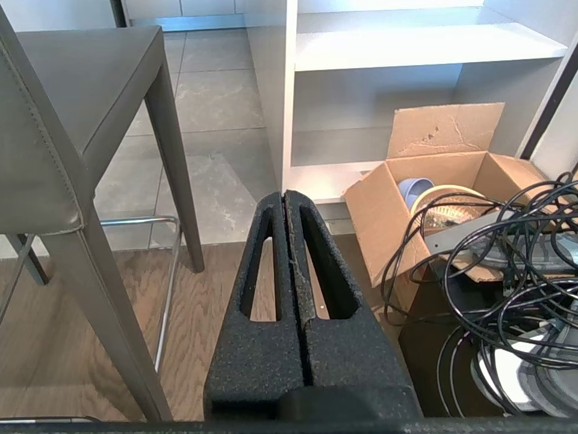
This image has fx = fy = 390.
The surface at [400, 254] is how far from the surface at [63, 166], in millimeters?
580 mm

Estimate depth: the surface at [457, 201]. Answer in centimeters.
87 cm

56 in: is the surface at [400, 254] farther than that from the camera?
No

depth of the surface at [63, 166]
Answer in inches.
10 in

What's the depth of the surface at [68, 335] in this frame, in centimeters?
78 cm

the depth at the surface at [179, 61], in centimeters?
189 cm

